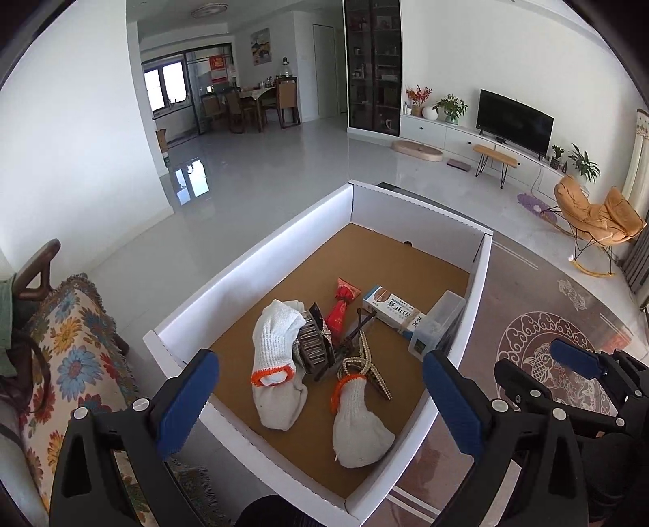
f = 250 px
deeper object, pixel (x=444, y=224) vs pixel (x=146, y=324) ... Pixel (x=146, y=324).
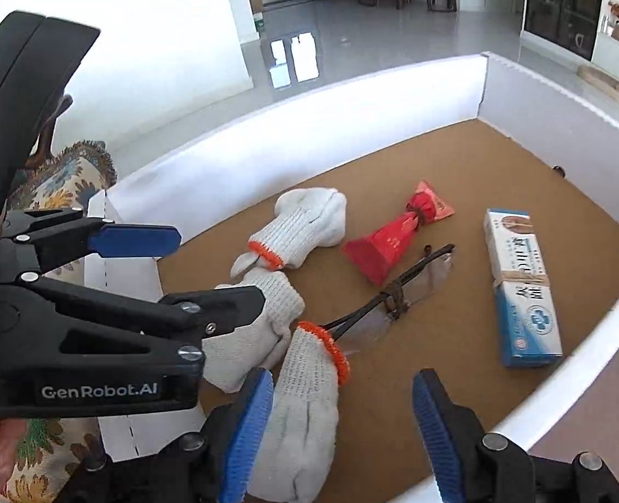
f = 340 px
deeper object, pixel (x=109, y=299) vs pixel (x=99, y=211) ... Pixel (x=99, y=211).
